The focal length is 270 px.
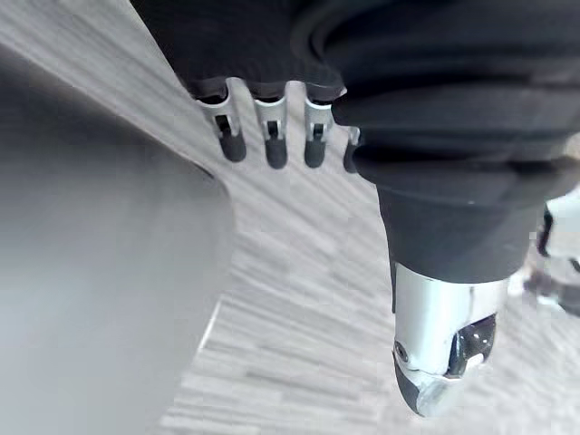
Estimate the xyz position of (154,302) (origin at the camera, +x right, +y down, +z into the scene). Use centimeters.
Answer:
(-5.9, 3.1, 11.2)

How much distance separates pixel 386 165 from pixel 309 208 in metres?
0.646

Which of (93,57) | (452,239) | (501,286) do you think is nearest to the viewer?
(452,239)

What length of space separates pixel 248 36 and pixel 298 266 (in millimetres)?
659

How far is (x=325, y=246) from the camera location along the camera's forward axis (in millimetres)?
748

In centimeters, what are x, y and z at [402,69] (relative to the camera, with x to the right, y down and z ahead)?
(1.9, -2.9, 5.0)

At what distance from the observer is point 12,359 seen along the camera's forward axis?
0.245 feet

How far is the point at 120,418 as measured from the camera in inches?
4.10

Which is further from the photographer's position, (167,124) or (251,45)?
(167,124)

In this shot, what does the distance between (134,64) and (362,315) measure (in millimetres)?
829

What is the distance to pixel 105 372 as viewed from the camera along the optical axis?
0.097 m

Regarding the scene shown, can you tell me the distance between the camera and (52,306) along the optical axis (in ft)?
0.270

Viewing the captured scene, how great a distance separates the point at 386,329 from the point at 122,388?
926 millimetres

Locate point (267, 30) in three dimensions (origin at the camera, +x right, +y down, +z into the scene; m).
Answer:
(-0.007, -0.044, 0.060)

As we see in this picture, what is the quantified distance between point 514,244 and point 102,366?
5.20 inches

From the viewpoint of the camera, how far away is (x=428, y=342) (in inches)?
4.37

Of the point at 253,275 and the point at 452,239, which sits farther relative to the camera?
the point at 253,275

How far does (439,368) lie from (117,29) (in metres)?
0.655

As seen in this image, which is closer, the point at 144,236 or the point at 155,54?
the point at 144,236

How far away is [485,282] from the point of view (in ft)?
0.263

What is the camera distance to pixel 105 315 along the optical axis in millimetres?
96

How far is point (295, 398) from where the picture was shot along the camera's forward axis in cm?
72.9

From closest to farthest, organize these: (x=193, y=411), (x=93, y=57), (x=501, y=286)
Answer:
(x=501, y=286) < (x=93, y=57) < (x=193, y=411)
